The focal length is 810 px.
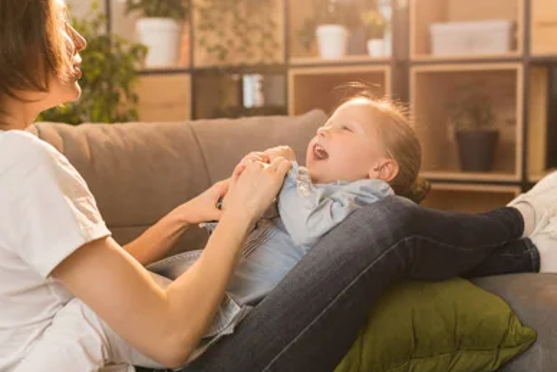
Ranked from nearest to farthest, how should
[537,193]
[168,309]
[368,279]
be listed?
[168,309] → [368,279] → [537,193]

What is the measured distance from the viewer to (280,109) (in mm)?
3534

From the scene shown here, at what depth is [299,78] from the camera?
3.48 meters

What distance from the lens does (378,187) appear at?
159 centimetres

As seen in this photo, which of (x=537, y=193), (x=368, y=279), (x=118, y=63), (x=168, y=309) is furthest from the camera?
(x=118, y=63)

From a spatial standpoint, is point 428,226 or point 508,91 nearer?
point 428,226

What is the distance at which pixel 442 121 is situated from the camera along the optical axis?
11.3 ft

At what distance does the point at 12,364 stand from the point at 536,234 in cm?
117

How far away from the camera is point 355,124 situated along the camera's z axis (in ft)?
5.68

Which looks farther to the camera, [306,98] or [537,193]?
[306,98]

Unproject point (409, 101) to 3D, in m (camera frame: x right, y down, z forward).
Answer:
(0.53, -0.34, 3.26)

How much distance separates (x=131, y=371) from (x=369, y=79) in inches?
92.7

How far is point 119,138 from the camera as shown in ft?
6.36

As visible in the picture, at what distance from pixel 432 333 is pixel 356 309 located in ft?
0.75

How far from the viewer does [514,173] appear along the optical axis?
326 cm

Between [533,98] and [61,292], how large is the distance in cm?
258

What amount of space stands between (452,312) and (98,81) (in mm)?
2245

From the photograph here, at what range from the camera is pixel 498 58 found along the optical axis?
10.2ft

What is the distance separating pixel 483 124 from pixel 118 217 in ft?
6.56

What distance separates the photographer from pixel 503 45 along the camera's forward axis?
3.14 metres

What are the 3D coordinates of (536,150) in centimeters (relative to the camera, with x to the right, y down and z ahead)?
(105, -15, 334)

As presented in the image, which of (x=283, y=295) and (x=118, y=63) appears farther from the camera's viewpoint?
(x=118, y=63)

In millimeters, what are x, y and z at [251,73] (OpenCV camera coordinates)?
(-117, -493, 3560)
